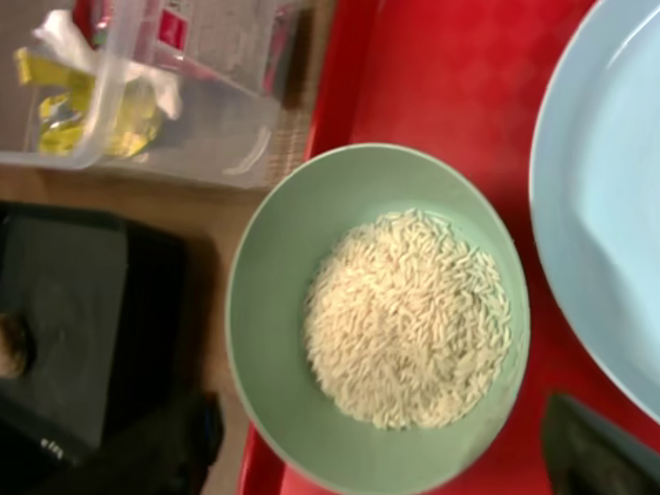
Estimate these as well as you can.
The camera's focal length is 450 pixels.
1. To get my fingers lined up with the red tray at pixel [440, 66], which way and how far do I move sideways? (Unit: m)
0.028 m to the right
2. How much more must the gripper move forward for its fingers to be level with the red tray? (Unit: m)
0.142 m
3. In the camera on the hand, the red tray is how much up or down from the gripper center line? (Unit: m)
0.062 m up
